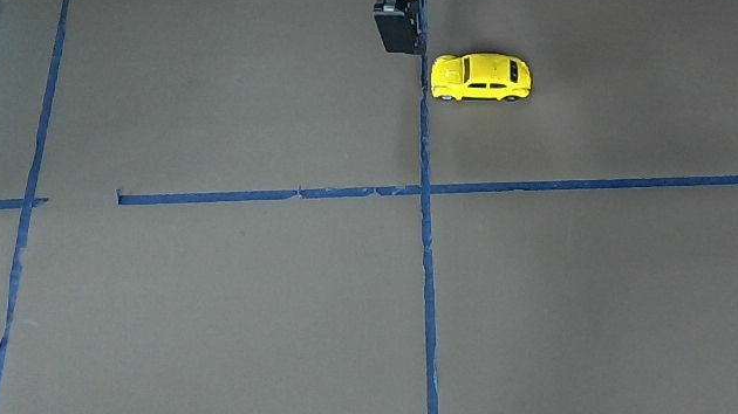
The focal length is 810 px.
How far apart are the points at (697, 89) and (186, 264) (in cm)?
56.3
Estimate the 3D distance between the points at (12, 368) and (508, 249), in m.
0.476
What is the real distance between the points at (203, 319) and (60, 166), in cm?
22.3
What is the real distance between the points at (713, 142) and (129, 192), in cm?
61.1
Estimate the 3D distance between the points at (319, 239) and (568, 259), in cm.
25.1
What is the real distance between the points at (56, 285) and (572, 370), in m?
0.502
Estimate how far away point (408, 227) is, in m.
0.816
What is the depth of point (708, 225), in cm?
83.1
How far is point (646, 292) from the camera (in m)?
0.800
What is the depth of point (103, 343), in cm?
75.8
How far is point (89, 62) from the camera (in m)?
0.878
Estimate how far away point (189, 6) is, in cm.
91.2
